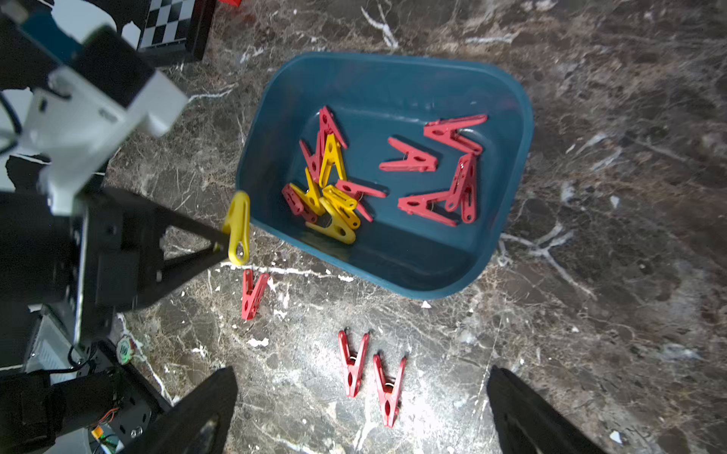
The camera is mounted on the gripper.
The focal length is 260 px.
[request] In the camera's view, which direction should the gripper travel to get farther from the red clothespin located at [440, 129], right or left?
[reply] left
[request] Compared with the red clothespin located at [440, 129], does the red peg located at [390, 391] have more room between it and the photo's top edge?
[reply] yes
